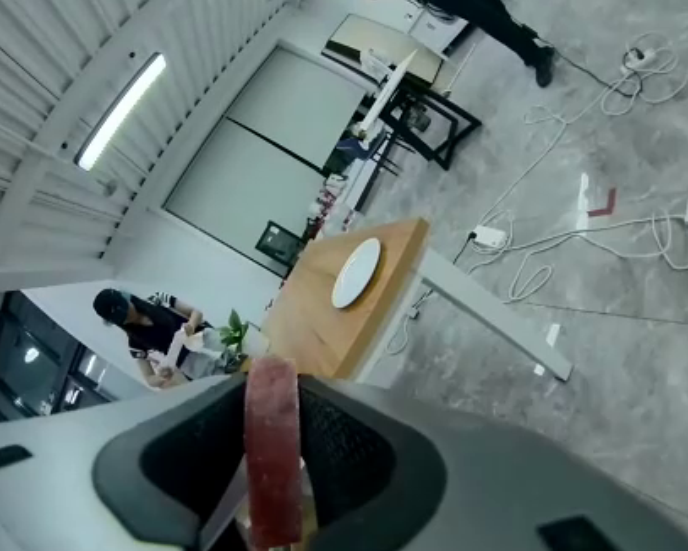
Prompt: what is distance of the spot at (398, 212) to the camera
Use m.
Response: 2.633

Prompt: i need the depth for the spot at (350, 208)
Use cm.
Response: 341.5

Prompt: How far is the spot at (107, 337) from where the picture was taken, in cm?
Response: 274.8

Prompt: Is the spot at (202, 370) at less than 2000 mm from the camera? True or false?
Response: true

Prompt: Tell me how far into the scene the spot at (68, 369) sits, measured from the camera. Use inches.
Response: 107.4

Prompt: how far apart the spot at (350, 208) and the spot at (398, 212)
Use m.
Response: 0.940

